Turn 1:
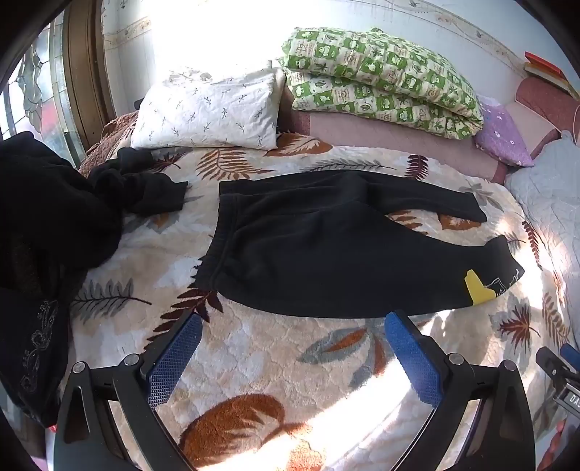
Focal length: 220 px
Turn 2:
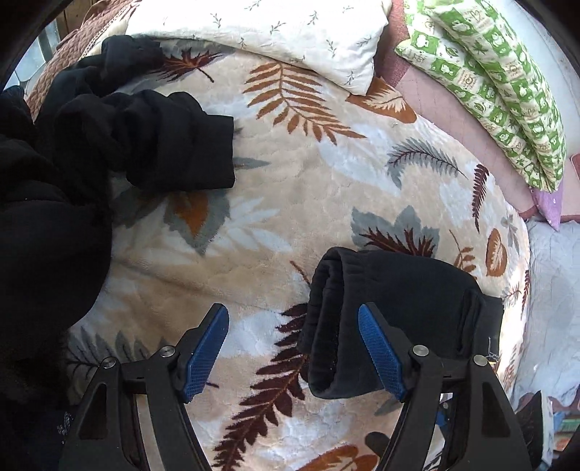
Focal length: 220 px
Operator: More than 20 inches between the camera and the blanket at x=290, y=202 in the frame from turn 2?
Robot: no
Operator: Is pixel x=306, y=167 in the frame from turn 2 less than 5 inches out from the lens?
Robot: no
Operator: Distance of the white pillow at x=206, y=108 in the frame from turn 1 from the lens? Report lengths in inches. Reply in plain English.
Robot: It's roughly 15.9 inches from the lens.
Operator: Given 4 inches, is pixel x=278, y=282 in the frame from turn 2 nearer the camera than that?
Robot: no
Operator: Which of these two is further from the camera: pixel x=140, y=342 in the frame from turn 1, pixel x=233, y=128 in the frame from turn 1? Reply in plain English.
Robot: Pixel x=233, y=128 in the frame from turn 1 is further.
